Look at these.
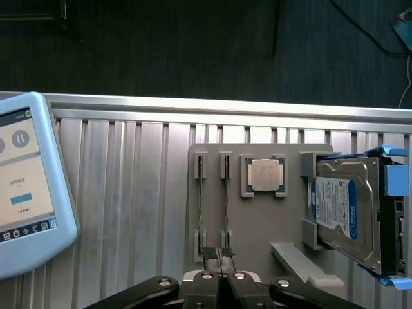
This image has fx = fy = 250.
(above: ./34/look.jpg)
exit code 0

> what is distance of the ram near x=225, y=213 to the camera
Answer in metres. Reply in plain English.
From where the picture was taken, the ram near x=225, y=213 is about 0.355 m away.
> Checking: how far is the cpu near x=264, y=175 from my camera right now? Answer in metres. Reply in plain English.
The cpu near x=264, y=175 is at a depth of 0.348 m.
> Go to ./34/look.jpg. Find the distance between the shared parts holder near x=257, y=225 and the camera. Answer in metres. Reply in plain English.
In camera coordinates, the shared parts holder near x=257, y=225 has a depth of 0.359 m.
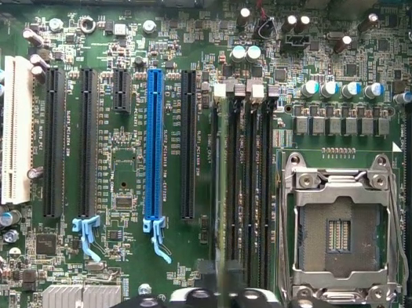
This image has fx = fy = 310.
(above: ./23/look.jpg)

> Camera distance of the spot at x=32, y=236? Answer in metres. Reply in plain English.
From where the picture was taken, the spot at x=32, y=236 is about 0.191 m away.
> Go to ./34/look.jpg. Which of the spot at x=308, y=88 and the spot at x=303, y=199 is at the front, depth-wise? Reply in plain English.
The nearer to the camera, of the spot at x=308, y=88 and the spot at x=303, y=199, is the spot at x=303, y=199.
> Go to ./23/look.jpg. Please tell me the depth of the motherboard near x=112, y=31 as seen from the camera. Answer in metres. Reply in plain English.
The estimated depth of the motherboard near x=112, y=31 from the camera is 0.193 m.
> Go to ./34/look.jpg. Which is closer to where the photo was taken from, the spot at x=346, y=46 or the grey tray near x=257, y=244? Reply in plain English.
Between the grey tray near x=257, y=244 and the spot at x=346, y=46, the nearer to the camera turns out to be the grey tray near x=257, y=244.
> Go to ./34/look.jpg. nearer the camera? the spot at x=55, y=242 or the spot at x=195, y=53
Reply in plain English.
In the comparison between the spot at x=55, y=242 and the spot at x=195, y=53, the closer to the camera is the spot at x=55, y=242.
